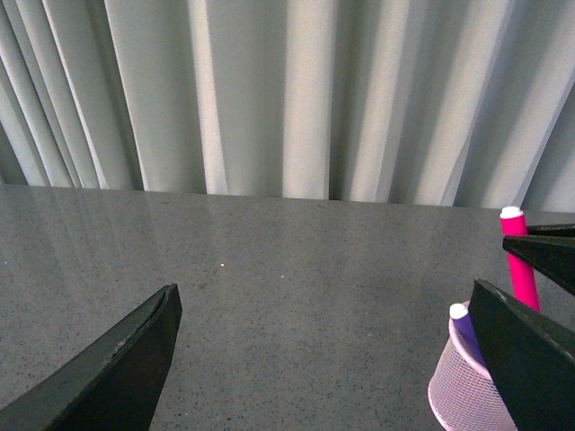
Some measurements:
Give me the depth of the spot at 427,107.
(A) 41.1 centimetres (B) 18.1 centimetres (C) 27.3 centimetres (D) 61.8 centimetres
D
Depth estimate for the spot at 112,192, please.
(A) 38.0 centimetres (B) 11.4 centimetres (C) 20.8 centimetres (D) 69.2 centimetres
D
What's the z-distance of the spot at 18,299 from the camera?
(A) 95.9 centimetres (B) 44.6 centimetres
B
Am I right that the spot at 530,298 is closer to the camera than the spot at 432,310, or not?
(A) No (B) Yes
B
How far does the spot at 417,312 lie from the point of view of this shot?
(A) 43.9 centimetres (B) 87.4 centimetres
A
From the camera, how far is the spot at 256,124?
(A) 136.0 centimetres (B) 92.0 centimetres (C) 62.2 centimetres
C
